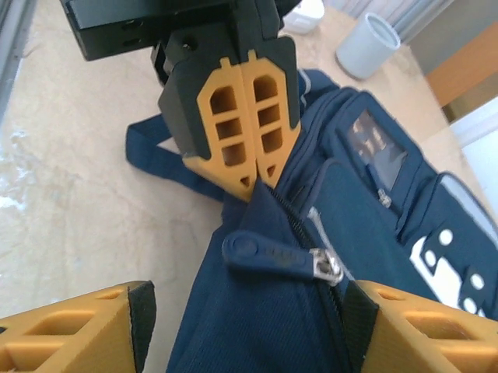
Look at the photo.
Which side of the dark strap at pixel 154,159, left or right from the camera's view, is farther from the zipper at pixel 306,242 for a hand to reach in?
left
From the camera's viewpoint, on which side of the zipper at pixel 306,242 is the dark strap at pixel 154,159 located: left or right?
left
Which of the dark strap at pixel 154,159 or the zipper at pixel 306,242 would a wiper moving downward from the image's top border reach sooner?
the dark strap
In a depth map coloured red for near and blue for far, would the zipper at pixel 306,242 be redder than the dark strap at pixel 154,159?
yes
